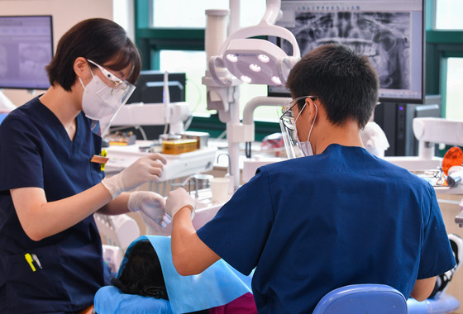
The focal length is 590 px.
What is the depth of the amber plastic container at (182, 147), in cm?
296.3
